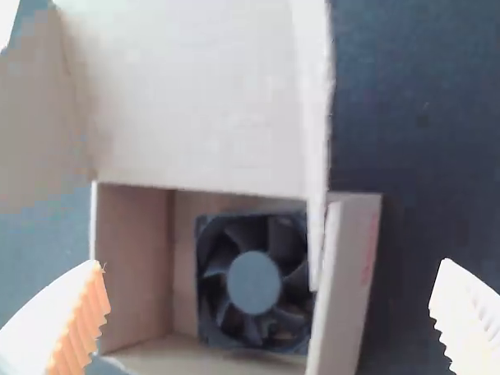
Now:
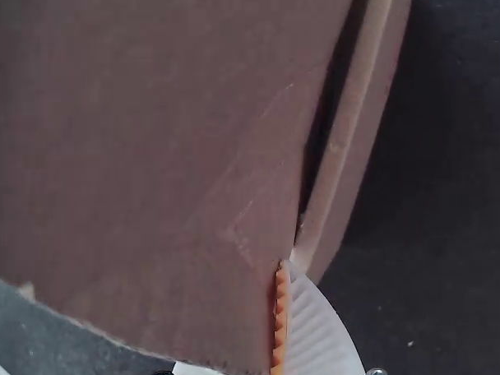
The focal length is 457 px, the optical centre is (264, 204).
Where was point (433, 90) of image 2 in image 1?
[408, 285]
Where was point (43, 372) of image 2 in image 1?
out of view
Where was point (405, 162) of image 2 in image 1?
[393, 333]
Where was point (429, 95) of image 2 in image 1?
[405, 289]
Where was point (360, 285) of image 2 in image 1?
out of view
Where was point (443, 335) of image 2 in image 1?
out of view
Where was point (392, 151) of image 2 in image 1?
[384, 327]
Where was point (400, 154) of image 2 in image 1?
[389, 328]
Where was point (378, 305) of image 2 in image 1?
out of view
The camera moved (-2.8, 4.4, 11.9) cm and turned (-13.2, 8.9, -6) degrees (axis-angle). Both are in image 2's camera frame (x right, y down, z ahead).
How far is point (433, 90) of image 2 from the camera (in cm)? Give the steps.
In image 1: (408, 285)
Lens distortion: too large to triangulate
Depth by eye ≈ 18.2 cm
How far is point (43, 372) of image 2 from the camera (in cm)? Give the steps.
In image 1: out of view, so can't triangulate
Depth by eye ≈ 31.6 cm
